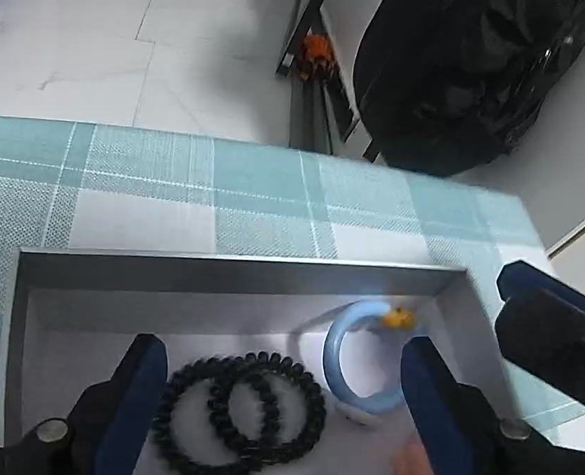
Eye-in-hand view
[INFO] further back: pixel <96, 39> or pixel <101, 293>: pixel <96, 39>
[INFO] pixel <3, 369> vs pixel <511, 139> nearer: pixel <3, 369>
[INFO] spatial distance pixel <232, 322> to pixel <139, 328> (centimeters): 3.9
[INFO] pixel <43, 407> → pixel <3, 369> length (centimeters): 5.9
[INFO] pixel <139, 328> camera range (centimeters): 16.4
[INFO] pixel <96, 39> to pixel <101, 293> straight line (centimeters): 101.2
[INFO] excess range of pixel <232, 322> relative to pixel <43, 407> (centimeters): 4.0
